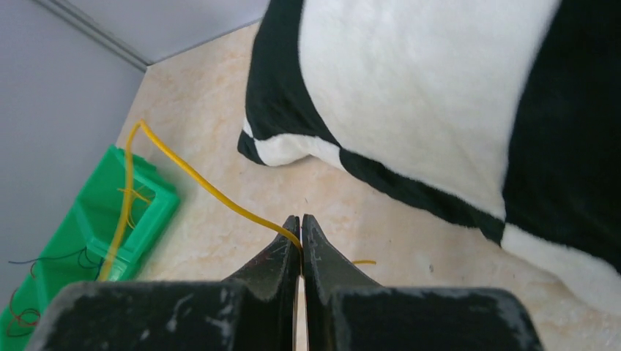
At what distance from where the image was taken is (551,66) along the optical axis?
4.63 inches

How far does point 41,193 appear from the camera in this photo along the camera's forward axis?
66.7cm

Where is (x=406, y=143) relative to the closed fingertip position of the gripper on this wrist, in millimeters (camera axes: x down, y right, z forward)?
(-42, 64, 48)

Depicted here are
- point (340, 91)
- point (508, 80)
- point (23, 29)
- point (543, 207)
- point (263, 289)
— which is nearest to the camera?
point (263, 289)

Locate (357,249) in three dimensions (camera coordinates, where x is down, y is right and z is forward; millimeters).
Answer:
(72, 46, 316)

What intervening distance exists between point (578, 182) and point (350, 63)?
129 millimetres

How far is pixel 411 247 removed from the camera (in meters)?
0.289

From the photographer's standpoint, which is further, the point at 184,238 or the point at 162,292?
the point at 184,238

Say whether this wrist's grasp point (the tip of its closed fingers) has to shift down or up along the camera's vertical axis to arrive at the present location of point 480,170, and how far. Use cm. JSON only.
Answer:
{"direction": "up", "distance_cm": 2.4}

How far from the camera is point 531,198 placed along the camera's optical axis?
0.498 ft

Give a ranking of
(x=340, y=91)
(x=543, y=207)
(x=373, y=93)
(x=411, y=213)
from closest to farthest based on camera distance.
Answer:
(x=543, y=207)
(x=373, y=93)
(x=340, y=91)
(x=411, y=213)

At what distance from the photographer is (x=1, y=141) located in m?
0.619

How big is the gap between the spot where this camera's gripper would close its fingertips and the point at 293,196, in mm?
238

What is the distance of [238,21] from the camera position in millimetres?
640

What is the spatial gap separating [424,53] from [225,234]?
0.349 m

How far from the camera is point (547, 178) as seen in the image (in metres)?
0.136

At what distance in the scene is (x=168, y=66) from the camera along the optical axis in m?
0.734

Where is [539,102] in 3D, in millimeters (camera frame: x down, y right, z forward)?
(-30, 90, 123)

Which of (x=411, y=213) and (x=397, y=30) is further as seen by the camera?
(x=411, y=213)

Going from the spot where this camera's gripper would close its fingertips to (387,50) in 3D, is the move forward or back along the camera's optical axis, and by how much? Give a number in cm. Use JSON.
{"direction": "forward", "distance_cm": 2.0}

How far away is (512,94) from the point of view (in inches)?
5.10

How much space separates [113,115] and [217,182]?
49.8 cm

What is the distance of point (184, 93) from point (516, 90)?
628mm

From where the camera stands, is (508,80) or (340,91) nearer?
(508,80)

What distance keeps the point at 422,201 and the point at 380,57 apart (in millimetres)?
118

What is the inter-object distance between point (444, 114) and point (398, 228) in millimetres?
165

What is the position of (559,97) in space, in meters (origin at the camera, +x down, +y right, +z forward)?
(-0.030, 0.094, 0.118)
